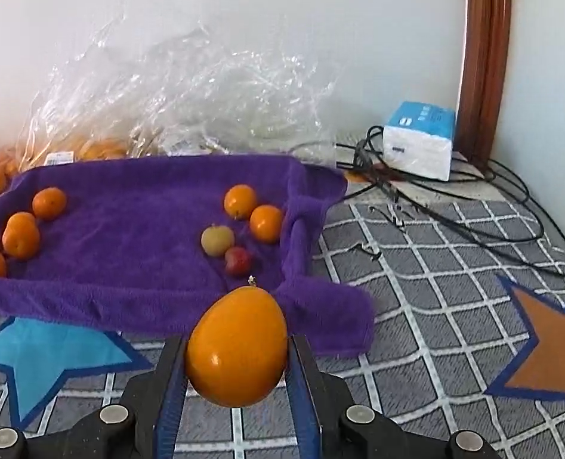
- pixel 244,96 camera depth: 447 mm
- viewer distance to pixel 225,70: 422 mm
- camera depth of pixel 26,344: 225 mm
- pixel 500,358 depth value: 221 mm
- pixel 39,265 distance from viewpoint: 290 mm
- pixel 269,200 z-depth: 368 mm
